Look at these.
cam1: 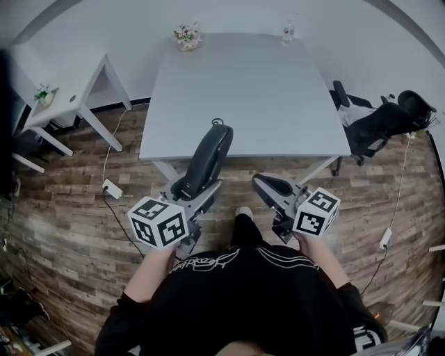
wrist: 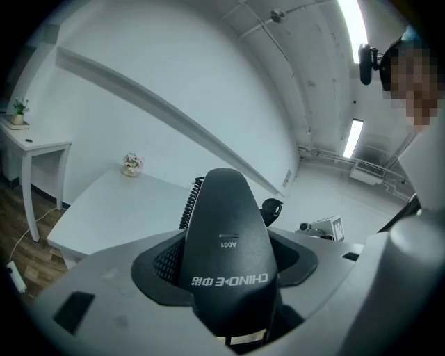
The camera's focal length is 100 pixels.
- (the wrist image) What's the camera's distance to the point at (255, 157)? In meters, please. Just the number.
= 1.61
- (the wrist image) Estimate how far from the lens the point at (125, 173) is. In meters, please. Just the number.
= 0.65
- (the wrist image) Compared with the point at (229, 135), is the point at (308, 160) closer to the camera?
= No
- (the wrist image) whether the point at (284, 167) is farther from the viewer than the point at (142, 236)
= Yes
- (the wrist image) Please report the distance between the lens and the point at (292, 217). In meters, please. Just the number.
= 2.77
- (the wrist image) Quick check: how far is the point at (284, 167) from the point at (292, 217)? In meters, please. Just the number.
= 1.63
